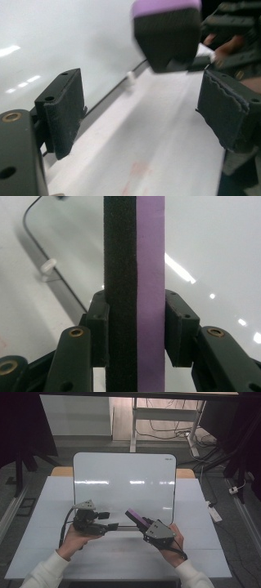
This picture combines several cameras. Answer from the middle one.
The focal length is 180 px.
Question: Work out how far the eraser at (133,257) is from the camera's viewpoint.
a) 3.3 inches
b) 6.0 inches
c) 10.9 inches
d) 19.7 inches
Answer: a) 3.3 inches

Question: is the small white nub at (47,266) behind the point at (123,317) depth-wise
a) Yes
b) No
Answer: a) Yes

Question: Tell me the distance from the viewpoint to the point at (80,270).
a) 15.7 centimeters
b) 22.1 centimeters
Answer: b) 22.1 centimeters

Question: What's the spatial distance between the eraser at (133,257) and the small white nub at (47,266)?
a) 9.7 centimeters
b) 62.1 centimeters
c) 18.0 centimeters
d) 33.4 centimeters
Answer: c) 18.0 centimeters

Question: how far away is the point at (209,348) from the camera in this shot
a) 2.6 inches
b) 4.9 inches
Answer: a) 2.6 inches

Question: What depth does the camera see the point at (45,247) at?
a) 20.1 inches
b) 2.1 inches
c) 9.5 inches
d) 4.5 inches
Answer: c) 9.5 inches

